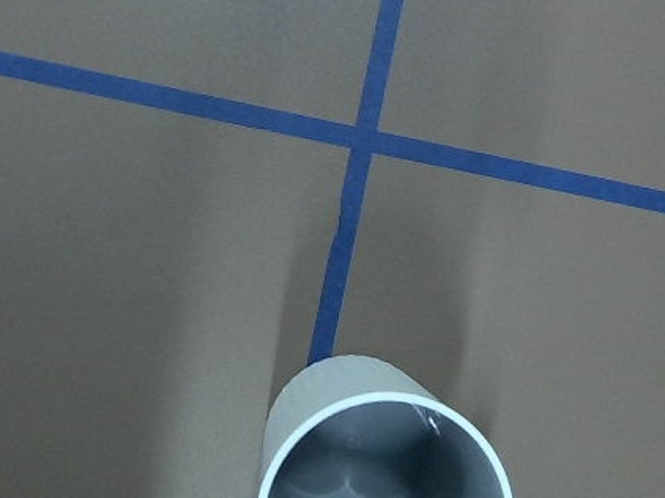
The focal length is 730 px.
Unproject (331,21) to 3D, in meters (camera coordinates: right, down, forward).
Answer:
(0.000, -0.102, 0.325)

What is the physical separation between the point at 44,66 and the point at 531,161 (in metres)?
0.221

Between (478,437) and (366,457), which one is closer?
(478,437)

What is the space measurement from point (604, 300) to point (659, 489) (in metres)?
0.092

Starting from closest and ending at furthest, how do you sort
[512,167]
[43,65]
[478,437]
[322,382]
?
[478,437] → [322,382] → [43,65] → [512,167]

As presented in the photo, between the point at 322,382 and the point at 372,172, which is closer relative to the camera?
the point at 322,382

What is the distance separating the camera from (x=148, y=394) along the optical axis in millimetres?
319

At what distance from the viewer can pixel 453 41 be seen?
331 millimetres

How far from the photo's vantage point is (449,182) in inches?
13.05

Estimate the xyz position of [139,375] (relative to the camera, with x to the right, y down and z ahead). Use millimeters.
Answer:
(-84, 55, 318)

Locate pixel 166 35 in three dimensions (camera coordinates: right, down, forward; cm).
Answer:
(-7.3, -9.4, 31.7)

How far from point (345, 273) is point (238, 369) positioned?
0.064m

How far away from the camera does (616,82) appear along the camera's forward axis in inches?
13.34

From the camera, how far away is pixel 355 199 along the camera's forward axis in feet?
1.074

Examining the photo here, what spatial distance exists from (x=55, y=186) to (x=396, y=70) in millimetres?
159

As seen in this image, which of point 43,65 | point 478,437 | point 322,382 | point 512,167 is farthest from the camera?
point 512,167

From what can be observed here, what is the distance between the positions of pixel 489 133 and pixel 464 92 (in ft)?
0.072

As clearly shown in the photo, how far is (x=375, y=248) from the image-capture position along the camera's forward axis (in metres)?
0.328

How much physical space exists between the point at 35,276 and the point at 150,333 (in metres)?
0.055

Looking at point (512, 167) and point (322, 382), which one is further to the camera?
point (512, 167)

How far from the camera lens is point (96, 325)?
316 mm

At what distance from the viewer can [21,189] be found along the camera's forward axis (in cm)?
31.2

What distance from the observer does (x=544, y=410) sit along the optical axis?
0.338 m
